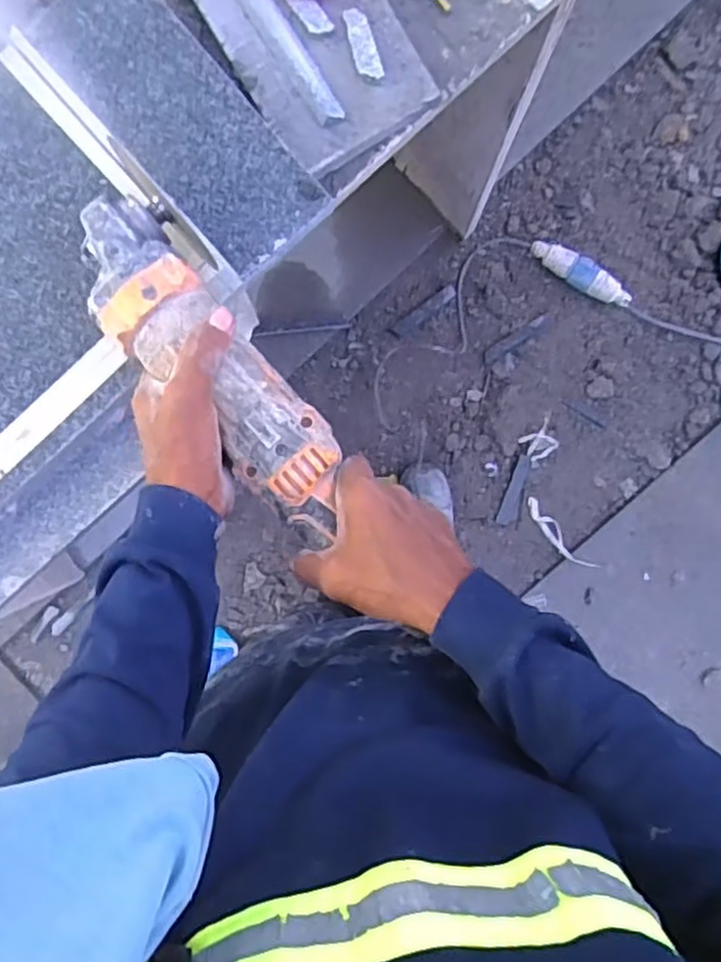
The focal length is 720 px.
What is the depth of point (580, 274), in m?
1.290
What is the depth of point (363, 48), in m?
0.550
